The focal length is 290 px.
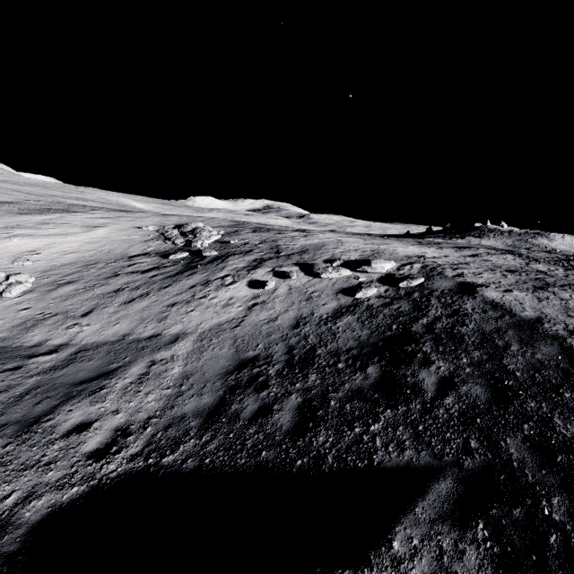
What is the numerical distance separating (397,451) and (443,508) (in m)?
1.10

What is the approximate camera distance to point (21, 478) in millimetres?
5578

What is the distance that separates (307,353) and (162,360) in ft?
14.7

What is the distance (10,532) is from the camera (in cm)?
475

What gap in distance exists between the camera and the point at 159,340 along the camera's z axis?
10.1 m

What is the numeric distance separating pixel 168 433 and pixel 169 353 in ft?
10.3

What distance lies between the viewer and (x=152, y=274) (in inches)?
589

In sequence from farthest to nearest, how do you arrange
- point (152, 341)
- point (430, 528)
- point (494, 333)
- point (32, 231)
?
point (32, 231), point (152, 341), point (494, 333), point (430, 528)

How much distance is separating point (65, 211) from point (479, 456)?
33356 millimetres

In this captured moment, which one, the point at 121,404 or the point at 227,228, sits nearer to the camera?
the point at 121,404

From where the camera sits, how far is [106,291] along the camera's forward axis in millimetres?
13602

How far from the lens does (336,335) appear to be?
9.11 metres

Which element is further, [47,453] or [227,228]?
[227,228]

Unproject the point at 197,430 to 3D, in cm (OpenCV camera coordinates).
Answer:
(-201, 323, 648)

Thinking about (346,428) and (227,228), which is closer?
(346,428)

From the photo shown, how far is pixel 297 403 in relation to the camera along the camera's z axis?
6.79 meters

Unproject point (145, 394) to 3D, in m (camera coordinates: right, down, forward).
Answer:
(-3.75, 2.85, 7.63)

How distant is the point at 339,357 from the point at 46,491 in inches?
269

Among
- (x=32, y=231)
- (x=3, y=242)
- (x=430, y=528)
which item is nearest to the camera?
(x=430, y=528)

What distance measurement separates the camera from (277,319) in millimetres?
10492

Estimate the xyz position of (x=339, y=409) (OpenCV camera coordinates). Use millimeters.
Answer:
(1178, 2748, 6441)

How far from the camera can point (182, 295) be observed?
41.2ft

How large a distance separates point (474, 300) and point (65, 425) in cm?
1243
